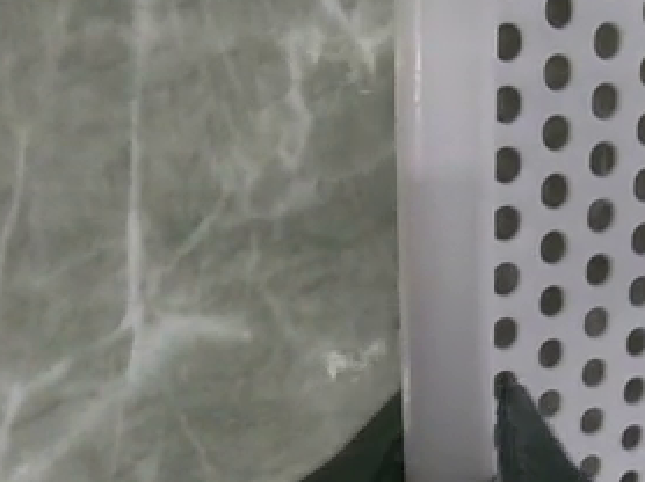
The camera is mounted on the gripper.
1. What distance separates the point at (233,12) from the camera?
17.0 centimetres
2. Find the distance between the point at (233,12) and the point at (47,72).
3.3 centimetres
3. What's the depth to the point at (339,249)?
18.4 centimetres
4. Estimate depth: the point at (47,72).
16.7 centimetres
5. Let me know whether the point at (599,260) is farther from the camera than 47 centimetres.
No
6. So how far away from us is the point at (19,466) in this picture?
18.3 centimetres
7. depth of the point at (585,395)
19.6 centimetres
